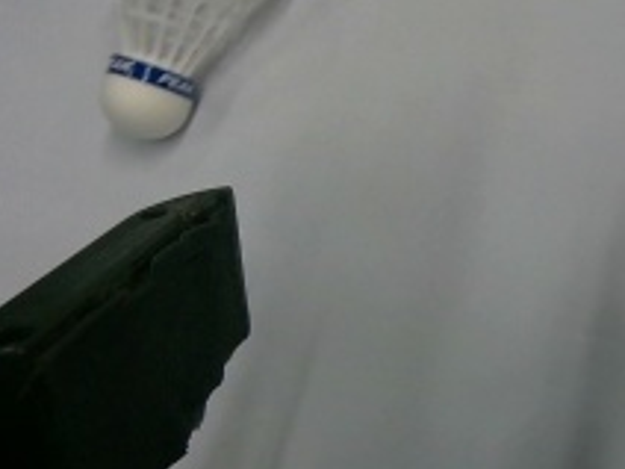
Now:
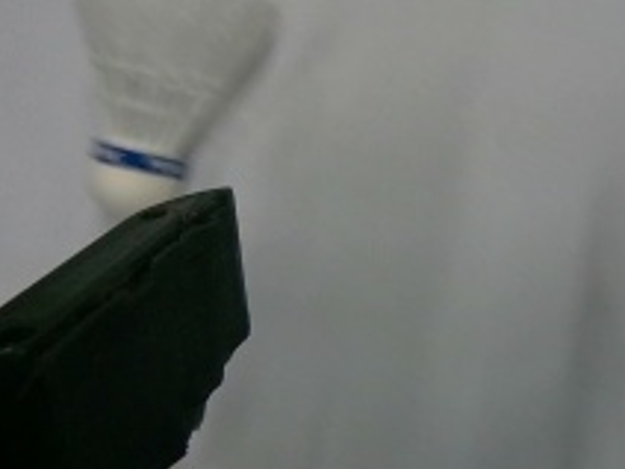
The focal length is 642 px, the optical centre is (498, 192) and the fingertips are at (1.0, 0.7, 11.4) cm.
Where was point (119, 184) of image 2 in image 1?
[134, 98]
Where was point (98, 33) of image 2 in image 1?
out of view
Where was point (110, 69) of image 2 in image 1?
out of view
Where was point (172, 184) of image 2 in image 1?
[188, 105]
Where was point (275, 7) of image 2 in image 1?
out of view
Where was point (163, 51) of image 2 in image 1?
out of view
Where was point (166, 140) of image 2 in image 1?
[184, 59]
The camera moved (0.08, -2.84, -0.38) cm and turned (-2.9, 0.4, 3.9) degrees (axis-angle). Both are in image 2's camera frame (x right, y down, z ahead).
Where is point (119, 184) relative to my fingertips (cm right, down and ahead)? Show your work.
Match in image 1: (134, 98)
Lens distortion: small
With the camera's turn undone = (134, 98) rotated by (2.9, -0.4, -3.9) degrees = (118, 90)
Disparity in y = 90 - 184 = -94 px
Pixels from centre = 90 - 192 = -102 px
Depth = (focal length * move down - pixels from centre * move ahead) / disparity = (642 * (-2.84) - (-102) * (-0.38)) / (-94) = (-1823.28 - 38.76) / (-94) = -1862.04 / (-94) = 19.8 cm
Right of the camera = (x - centre x) * depth / focal length = (119 - 498) * 19.8 / 642 = -11.7 cm
Down from the camera = (y - centre y) * depth / focal length = (184 - 192) * 19.8 / 642 = -0.2 cm
From the fingertips = (right, down, depth) - fingertips = (-11.7, -0.2, 19.8) - (1.0, 0.7, 11.4) = (-12.7, -0.9, 8.4) cm
Is that point where the fingertips would close? no
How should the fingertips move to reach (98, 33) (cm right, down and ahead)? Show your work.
Match in image 1: out of view, so can't triangulate
Depth: about 18.6 cm
Right of the camera = (x - centre x) * depth / focal length = (98 - 498) * 18.6 / 642 = -11.6 cm
Down from the camera = (y - centre y) * depth / focal length = (33 - 192) * 18.6 / 642 = -4.6 cm
From the fingertips = (right, down, depth) - fingertips = (-11.6, -4.6, 18.6) - (1.0, 0.7, 11.4) = (-12.6, -5.3, 7.2) cm
Is that point where the fingertips would close? no
